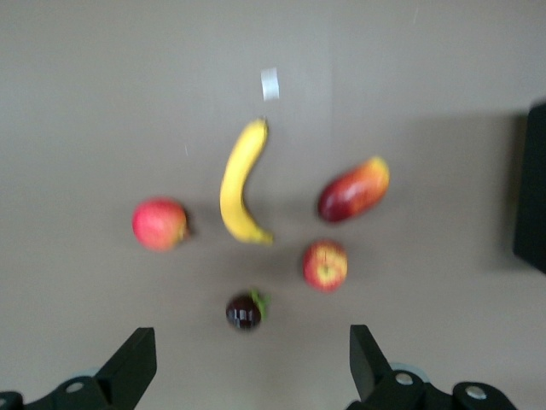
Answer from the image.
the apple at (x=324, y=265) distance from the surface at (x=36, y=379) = 599 mm.
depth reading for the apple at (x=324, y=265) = 496 mm.
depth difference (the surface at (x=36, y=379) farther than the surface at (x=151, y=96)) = 132 mm.
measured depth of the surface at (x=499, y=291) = 562 mm.
